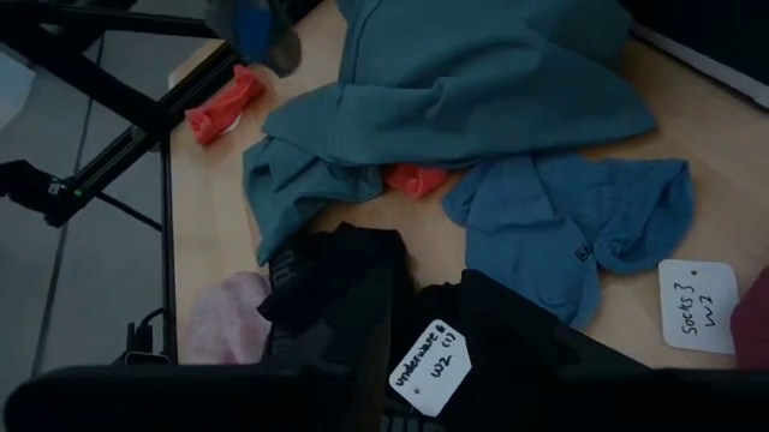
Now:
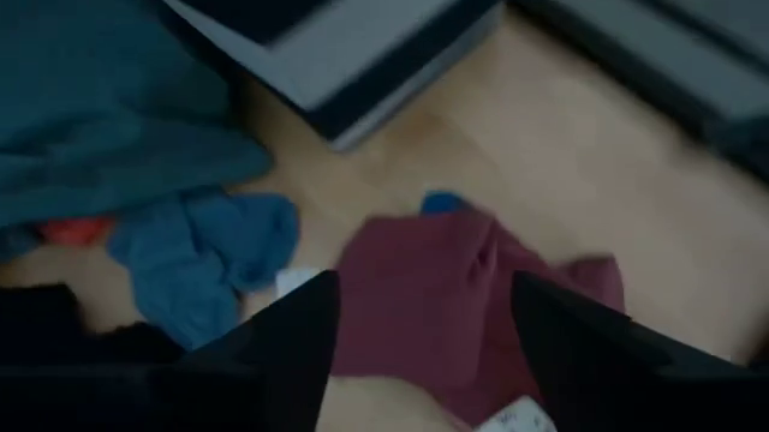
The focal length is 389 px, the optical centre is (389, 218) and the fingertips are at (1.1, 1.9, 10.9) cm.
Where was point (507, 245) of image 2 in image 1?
out of view
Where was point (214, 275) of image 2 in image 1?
[573, 246]
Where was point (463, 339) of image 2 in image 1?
out of view
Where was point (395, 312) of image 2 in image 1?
out of view
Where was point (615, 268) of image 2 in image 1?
out of view
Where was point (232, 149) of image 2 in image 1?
[616, 99]
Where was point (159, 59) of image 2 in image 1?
out of view
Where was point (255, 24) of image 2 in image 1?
out of view
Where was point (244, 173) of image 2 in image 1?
[622, 133]
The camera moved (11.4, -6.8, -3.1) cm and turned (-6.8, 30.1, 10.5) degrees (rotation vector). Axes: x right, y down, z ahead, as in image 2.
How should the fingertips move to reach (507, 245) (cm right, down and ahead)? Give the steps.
Match in image 1: out of view, so can't triangulate
Depth by eye ≈ 28.9 cm
Right of the camera = (x - centre x) * depth / focal length = (507 - 389) * 28.9 / 389 = 8.8 cm
Down from the camera = (y - centre y) * depth / focal length = (245 - 218) * 28.9 / 389 = 2.0 cm
From the fingertips = (right, down, depth) - fingertips = (8.8, 2.0, 28.9) - (1.1, 1.9, 10.9) = (7.7, 0.1, 18.0) cm
Would the fingertips close on that exact spot? no
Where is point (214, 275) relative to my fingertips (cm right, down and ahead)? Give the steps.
Match in image 1: (573, 246)
Lens distortion: small
Corrected for the turn = (573, 246) rotated by (6.8, -30.1, -10.5) degrees = (355, 186)
Shift in x = 355 - 214 = 141 px
Pixels from centre = 355 - 389 = -34 px
Depth = (focal length * move right - pixels from centre * move ahead) / shift = (389 * 11.4 - (-34) * (-3.1)) / 141 = (4434.6 - 105.4) / 141 = 4329.2 / 141 = 30.7 cm
Right of the camera = (x - centre x) * depth / focal length = (214 - 389) * 30.7 / 389 = -13.8 cm
Down from the camera = (y - centre y) * depth / focal length = (275 - 218) * 30.7 / 389 = 4.5 cm
From the fingertips = (right, down, depth) - fingertips = (-13.8, 4.5, 30.7) - (1.1, 1.9, 10.9) = (-14.9, 2.6, 19.8) cm
Would the fingertips close on that exact spot? no
